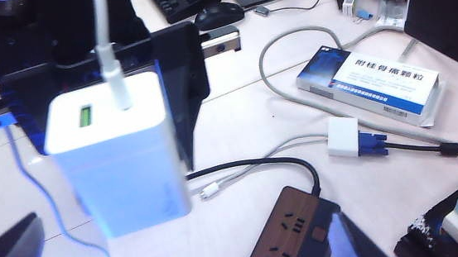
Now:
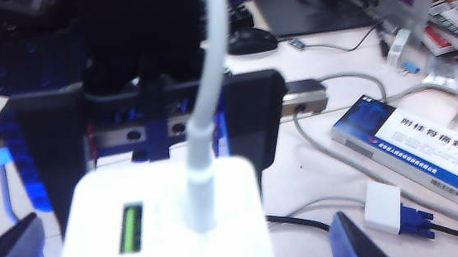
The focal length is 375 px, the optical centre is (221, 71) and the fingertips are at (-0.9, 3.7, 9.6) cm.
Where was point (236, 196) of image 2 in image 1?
[148, 94]
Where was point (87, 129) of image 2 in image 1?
[64, 89]
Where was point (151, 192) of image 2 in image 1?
[96, 98]
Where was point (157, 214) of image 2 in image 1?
[100, 107]
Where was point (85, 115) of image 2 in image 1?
[60, 80]
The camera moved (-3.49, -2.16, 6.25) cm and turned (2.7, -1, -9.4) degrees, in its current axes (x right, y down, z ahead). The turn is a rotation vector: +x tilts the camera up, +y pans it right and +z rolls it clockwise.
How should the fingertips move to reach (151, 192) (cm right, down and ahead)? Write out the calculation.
Match in image 1: (96, 98)
Lens distortion: small
With the camera's turn undone = (96, 98) rotated by (-2.7, 1, 9.4) degrees = (99, 95)
Parallax in y = 95 - 192 = -97 px
Pixels from centre = 95 - 71 = 24 px
Depth = (focal length * move down - pixels from centre * move ahead) / parallax = (375 * (-2.16) - 24 * 6.25) / (-97) = (-810 - 150) / (-97) = -960 / (-97) = 9.9 cm
Right of the camera = (x - centre x) * depth / focal length = (151 - 221) * 9.9 / 375 = -1.8 cm
Down from the camera = (y - centre y) * depth / focal length = (192 - 71) * 9.9 / 375 = 3.2 cm
From the fingertips = (right, down, depth) - fingertips = (-1.8, 3.2, 9.9) - (-0.9, 3.7, 9.6) = (-0.9, -0.5, 0.3) cm
Between the fingers? maybe
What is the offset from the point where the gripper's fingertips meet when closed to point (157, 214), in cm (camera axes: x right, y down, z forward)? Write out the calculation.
Match in image 1: (100, 107)
Lens distortion: small
With the camera's turn undone = (100, 107) rotated by (-2.7, 1, 9.4) degrees = (101, 105)
Parallax in y = 105 - 214 = -109 px
Pixels from centre = 105 - 71 = 34 px
Depth = (focal length * move down - pixels from centre * move ahead) / parallax = (375 * (-2.16) - 34 * 6.25) / (-109) = (-810 - 212.5) / (-109) = -1022.5 / (-109) = 9.4 cm
Right of the camera = (x - centre x) * depth / focal length = (157 - 221) * 9.4 / 375 = -1.6 cm
Down from the camera = (y - centre y) * depth / focal length = (214 - 71) * 9.4 / 375 = 3.6 cm
From the fingertips = (right, down, depth) - fingertips = (-1.6, 3.6, 9.4) - (-0.9, 3.7, 9.6) = (-0.7, -0.1, -0.2) cm
Between the fingers? yes
